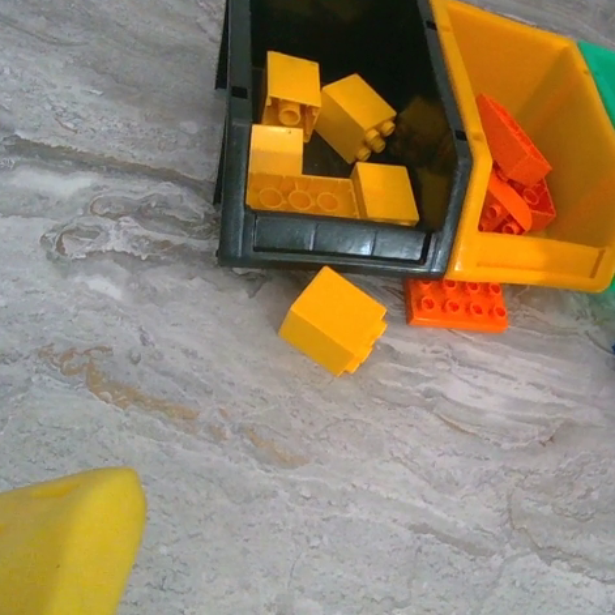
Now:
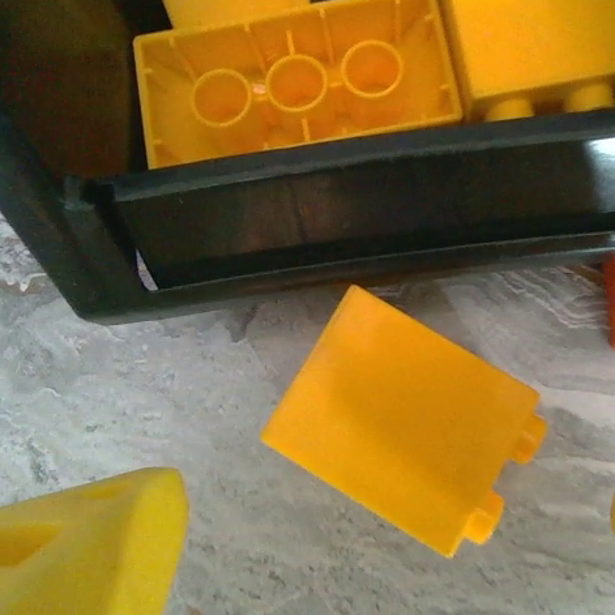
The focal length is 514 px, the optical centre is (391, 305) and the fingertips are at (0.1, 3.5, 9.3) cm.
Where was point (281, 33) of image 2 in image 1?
[293, 182]
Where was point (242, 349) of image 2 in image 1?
[253, 302]
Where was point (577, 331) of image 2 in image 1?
[395, 316]
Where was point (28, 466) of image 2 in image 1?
[138, 337]
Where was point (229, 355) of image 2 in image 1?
[247, 303]
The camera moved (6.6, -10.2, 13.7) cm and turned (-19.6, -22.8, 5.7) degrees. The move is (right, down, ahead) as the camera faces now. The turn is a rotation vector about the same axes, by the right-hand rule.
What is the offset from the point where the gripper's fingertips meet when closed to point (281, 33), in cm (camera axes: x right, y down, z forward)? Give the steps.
In image 1: (293, 182)
Lens distortion: small
Corrected for the turn = (293, 182) rotated by (19.6, 22.8, -5.7) degrees = (479, -29)
Parallax in x = 479 − 281 = 198 px
Pixels from centre = 479 − 391 = 88 px
Depth = (focal length × move right − pixels from centre × move ahead) ÷ parallax = (514 × 6.6 − 88 × 13.7) ÷ 198 = (3392.4 − 1205.6) ÷ 198 = 2186.8 ÷ 198 = 11.0 cm
Right of the camera = (x − centre x) × depth ÷ focal length = (281 − 391) × 11.0 ÷ 514 = -2.4 cm
Down from the camera = (y − centre y) × depth ÷ focal length = (33 − 305) × 11.0 ÷ 514 = -5.8 cm
From the fingertips = (right, down, depth) − fingertips = (-2.4, -5.8, 11.0) − (0.1, 3.5, 9.3) = (-2.5, -9.3, 1.7) cm
If I closed now, would that point be between the fingertips? no
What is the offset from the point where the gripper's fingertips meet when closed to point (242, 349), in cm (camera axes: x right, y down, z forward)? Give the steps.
In image 1: (253, 302)
Lens distortion: small
Corrected for the turn = (253, 302) rotated by (19.6, 22.8, -5.7) degrees = (452, 123)
Parallax in y = 123 − 349 = -226 px
Pixels from centre = 123 − 305 = -182 px
Depth = (focal length × move down − pixels from centre × move ahead) ÷ parallax = (514 × (-10.2) − (-182) × 13.7) ÷ (-226) = (-5242.8 − (-2493.4)) ÷ (-226) = -2749.4 ÷ (-226) = 12.2 cm
Right of the camera = (x − centre x) × depth ÷ focal length = (242 − 391) × 12.2 ÷ 514 = -3.5 cm
Down from the camera = (y − centre y) × depth ÷ focal length = (349 − 305) × 12.2 ÷ 514 = 1.0 cm
From the fingertips = (right, down, depth) − fingertips = (-3.5, 1.0, 12.2) − (0.1, 3.5, 9.3) = (-3.6, -2.5, 2.9) cm
If I closed now, would that point be between the fingertips? no
